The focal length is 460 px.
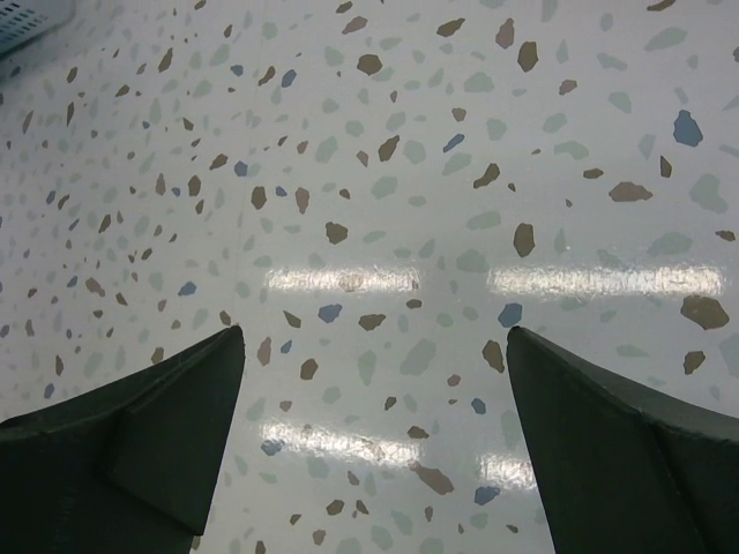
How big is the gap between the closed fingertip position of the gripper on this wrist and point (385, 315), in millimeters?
149

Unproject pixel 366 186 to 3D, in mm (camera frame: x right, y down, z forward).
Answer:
(-8, -68, 317)

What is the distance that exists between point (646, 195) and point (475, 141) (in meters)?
0.105

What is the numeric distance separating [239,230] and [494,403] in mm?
228

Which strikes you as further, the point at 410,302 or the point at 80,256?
the point at 80,256

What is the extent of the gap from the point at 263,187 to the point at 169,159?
11.3 centimetres

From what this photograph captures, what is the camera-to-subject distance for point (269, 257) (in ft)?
1.118

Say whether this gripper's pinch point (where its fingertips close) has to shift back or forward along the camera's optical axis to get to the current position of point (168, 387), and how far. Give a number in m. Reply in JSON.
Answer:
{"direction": "back", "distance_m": 0.054}

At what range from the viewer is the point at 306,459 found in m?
0.305

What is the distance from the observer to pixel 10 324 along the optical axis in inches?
18.00

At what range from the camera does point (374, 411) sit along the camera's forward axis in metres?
0.291

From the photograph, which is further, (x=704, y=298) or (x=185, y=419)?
(x=704, y=298)

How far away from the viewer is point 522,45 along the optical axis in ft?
0.942

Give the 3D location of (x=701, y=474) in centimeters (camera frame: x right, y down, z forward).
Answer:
(4.3, 2.6, 6.0)

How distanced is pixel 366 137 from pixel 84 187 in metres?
0.305

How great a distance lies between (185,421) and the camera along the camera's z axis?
10.4cm

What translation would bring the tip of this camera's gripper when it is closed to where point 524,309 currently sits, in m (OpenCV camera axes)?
(0.086, -0.003, 0.115)

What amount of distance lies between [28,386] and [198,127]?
11.77 inches

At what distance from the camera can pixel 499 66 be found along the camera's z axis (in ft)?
0.955

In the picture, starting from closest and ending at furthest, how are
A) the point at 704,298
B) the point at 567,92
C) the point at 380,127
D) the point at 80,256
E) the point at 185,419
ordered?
the point at 185,419, the point at 704,298, the point at 567,92, the point at 380,127, the point at 80,256

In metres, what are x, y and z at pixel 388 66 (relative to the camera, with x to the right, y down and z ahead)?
(0.007, -0.156, 0.324)

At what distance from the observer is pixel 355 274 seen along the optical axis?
311 millimetres

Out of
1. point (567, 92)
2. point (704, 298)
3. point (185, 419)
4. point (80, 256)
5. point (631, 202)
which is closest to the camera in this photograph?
point (185, 419)

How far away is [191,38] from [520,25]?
0.296 meters

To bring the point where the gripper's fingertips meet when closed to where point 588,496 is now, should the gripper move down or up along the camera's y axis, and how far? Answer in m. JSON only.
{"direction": "down", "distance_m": 0.026}

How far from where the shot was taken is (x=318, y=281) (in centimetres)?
32.2
